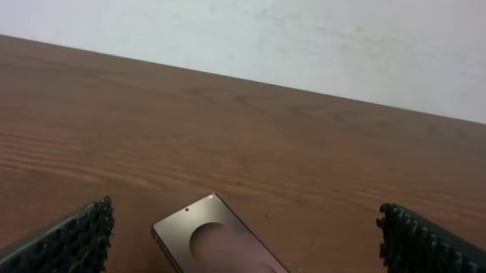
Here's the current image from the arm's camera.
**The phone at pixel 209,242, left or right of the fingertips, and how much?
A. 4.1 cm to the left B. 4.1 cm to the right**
A. 4.1 cm to the left

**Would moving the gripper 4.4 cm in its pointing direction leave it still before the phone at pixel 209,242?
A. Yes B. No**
A. Yes

